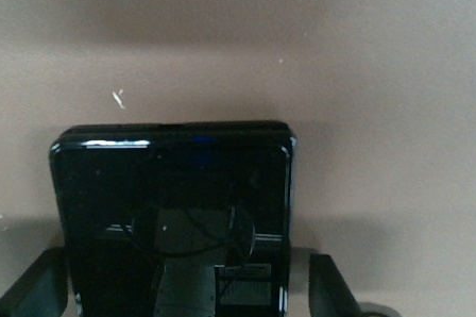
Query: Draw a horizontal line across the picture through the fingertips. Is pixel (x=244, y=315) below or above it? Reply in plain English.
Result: Pixel (x=244, y=315) appears below the fingertips in the picture.
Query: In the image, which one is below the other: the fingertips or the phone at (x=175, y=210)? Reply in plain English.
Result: In the image, the fingertips are below the phone at (x=175, y=210).
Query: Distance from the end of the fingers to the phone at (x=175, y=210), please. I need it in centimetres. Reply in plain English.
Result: Straight-line range from the fingertips to the phone at (x=175, y=210): 5.1 centimetres.
